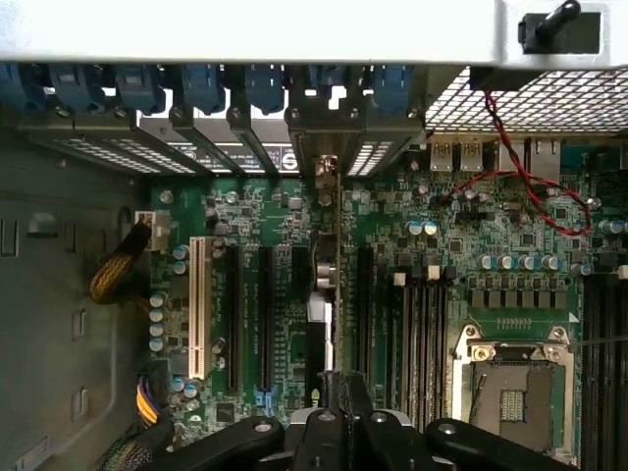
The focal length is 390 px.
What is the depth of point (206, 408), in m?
0.247
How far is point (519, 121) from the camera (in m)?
0.190
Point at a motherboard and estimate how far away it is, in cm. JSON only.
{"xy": [456, 316], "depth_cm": 24.5}
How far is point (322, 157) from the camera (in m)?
0.185
